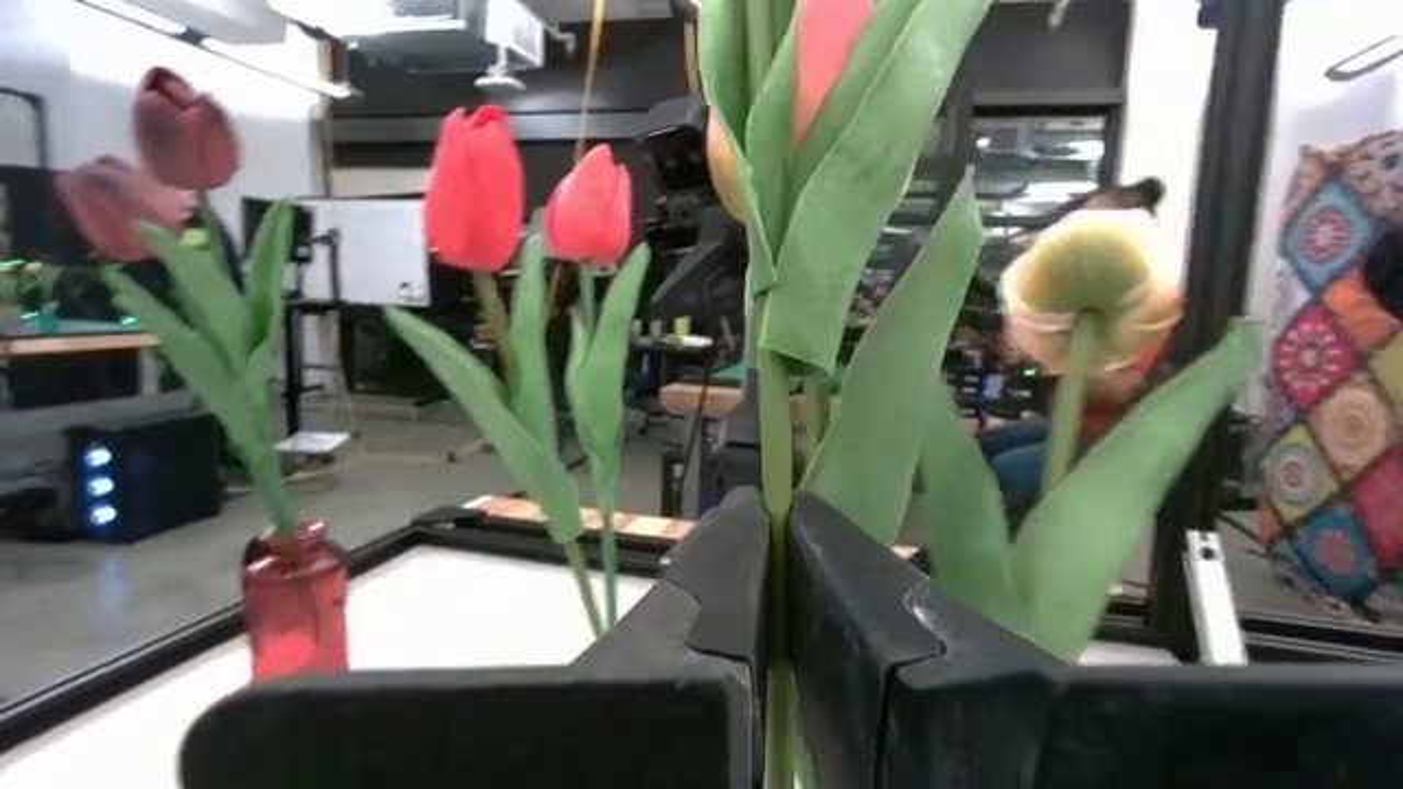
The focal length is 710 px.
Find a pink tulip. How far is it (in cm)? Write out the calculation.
Position in the image: (592, 198)
Edges: (588, 152), (588, 261)
Apparent size = 261 - 152 = 109 px
Physical size ≈ 4.8 cm
Depth = focal length · physical size / apparent size = 710 · 4.8 / 109 = 31.3 cm
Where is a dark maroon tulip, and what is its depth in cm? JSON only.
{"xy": [183, 130], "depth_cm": 27.7}
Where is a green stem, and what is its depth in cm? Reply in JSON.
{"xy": [1084, 329], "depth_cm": 14.5}
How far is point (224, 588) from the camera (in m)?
2.505
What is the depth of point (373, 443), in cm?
455.4
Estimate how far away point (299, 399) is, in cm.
433.0
